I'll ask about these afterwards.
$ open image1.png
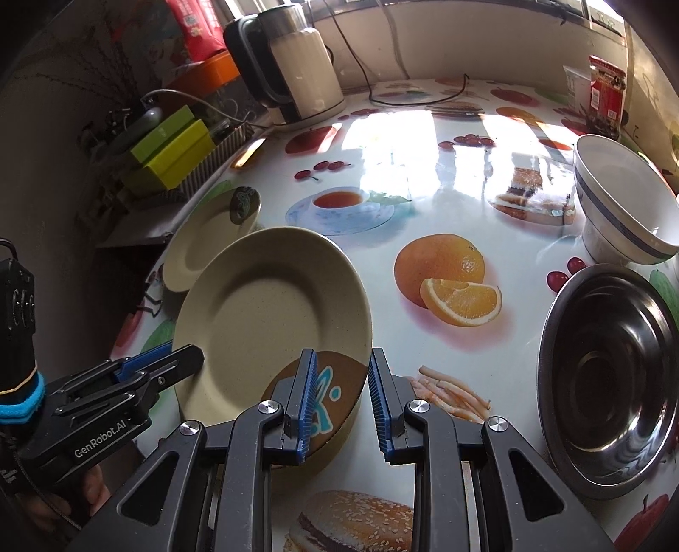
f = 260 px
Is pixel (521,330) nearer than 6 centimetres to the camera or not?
No
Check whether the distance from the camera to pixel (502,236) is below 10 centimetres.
No
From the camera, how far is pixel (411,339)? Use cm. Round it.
Approximately 15 centimetres
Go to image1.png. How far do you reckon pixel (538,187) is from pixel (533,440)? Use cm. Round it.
Approximately 21 centimetres
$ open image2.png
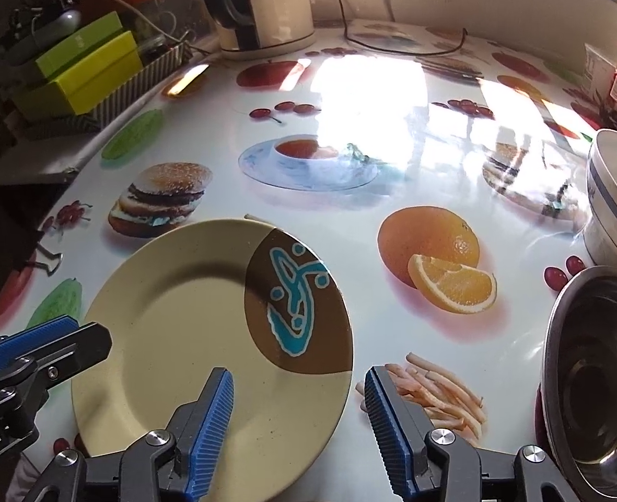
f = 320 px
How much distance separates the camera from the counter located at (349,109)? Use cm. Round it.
Approximately 28 centimetres
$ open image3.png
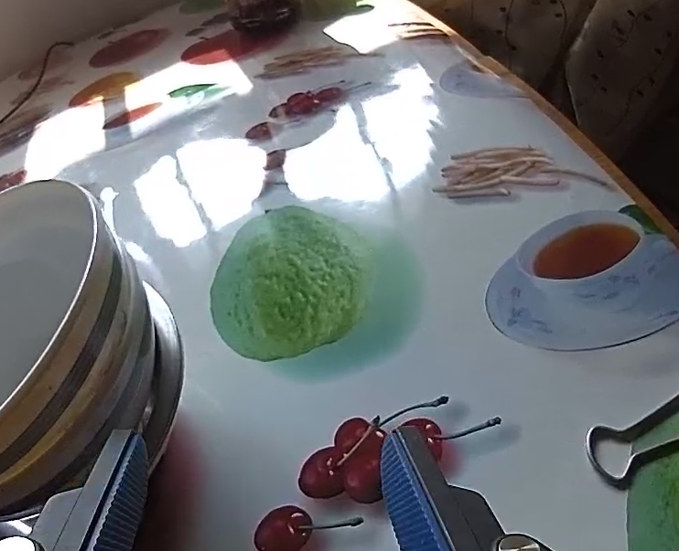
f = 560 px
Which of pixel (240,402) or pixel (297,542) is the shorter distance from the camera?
Pixel (297,542)
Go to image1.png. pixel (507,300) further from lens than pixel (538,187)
No
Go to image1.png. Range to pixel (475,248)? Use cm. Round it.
Approximately 17 centimetres
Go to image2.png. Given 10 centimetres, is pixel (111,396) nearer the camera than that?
No
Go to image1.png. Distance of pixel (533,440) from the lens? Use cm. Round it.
Approximately 10 centimetres
